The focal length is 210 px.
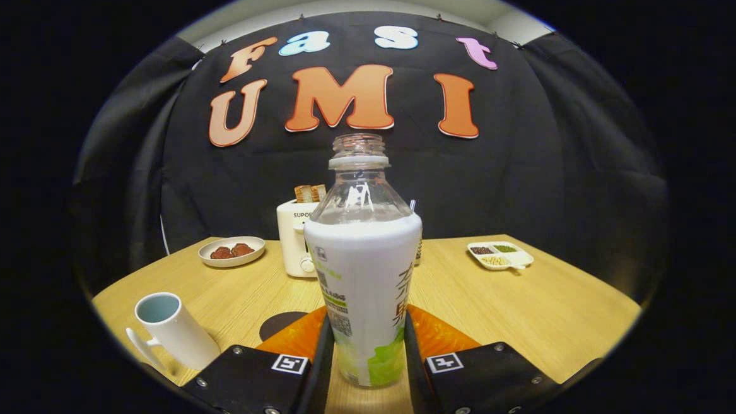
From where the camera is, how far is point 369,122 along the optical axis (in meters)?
0.563

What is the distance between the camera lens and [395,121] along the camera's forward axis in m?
0.566

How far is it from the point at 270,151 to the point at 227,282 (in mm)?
467

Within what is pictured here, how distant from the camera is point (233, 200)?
0.636 metres

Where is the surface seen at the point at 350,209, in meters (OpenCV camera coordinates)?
(-0.007, 0.001, 0.087)

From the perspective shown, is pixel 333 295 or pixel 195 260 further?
pixel 195 260

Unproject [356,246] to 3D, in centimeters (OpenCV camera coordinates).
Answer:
(-0.4, 1.7, 7.9)

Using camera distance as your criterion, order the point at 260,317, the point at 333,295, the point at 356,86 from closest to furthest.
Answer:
the point at 333,295, the point at 260,317, the point at 356,86

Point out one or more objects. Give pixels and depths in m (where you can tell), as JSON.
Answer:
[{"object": "cup", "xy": [172, 329]}, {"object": "bottle", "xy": [364, 282], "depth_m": 0.084}, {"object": "dark round coaster", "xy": [282, 324]}, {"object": "wooden table", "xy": [527, 307], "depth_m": 0.220}]

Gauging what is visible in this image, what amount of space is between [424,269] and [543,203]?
2.135 ft

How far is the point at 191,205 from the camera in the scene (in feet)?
2.131

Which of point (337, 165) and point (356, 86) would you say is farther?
point (356, 86)

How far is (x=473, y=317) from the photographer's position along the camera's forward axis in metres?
0.229

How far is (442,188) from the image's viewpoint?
60.5cm

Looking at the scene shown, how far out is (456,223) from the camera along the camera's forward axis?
0.631 m

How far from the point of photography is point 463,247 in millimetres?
507

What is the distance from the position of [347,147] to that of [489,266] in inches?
16.43

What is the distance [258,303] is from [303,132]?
537 millimetres
